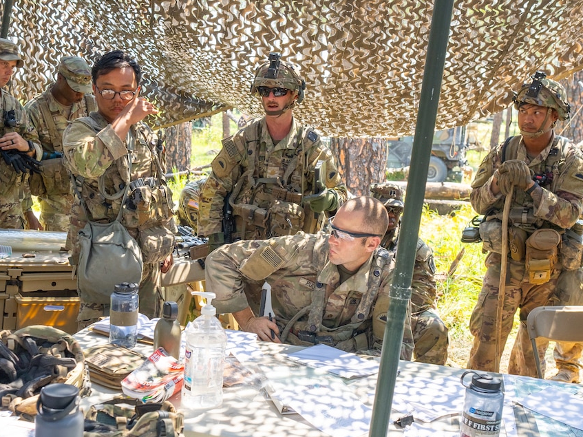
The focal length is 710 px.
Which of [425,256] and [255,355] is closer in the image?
[255,355]

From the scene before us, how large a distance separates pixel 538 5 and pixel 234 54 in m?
1.78

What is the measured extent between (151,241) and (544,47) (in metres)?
2.33

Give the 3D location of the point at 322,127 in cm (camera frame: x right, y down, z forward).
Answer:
(20, -61, 485)

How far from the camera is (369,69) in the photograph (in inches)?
163

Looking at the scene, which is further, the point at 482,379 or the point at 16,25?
the point at 16,25

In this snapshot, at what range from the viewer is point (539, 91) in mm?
4213

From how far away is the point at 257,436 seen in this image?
1946mm

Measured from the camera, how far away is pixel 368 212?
2993mm

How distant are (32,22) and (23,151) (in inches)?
34.1

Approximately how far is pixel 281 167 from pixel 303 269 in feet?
4.68

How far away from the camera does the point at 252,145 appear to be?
4570 mm

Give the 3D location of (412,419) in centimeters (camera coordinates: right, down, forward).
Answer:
(36, 60, 213)

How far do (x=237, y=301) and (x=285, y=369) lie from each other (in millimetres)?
681

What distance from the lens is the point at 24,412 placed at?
1824mm

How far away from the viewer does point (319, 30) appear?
406 cm

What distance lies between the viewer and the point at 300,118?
4.79 m

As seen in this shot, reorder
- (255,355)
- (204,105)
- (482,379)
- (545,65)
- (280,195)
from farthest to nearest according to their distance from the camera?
(204,105) → (280,195) → (545,65) → (255,355) → (482,379)

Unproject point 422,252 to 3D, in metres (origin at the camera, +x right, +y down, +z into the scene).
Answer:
(0.67, 0.18, 3.73)

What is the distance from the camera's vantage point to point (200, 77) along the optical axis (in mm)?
5118

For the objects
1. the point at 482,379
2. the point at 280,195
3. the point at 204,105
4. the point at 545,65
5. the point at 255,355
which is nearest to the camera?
the point at 482,379

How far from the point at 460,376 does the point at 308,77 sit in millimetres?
2329
